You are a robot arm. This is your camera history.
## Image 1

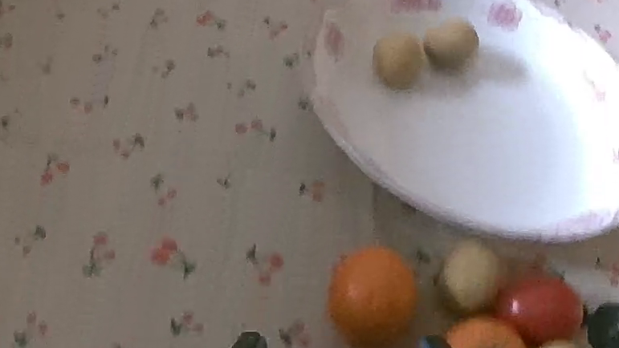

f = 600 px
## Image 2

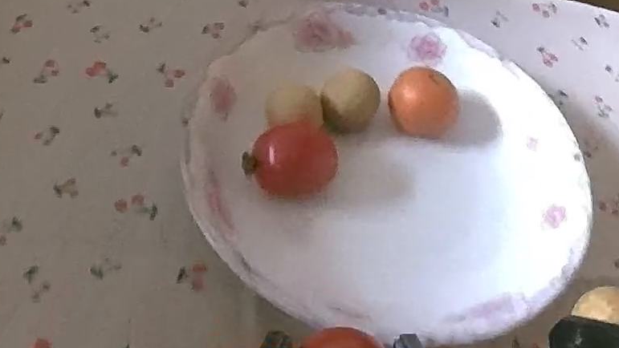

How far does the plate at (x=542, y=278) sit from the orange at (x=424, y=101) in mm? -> roughly 100 mm
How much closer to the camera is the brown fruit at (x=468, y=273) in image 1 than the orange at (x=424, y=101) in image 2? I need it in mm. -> 49 mm
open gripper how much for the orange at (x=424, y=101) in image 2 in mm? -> roughly 35 mm
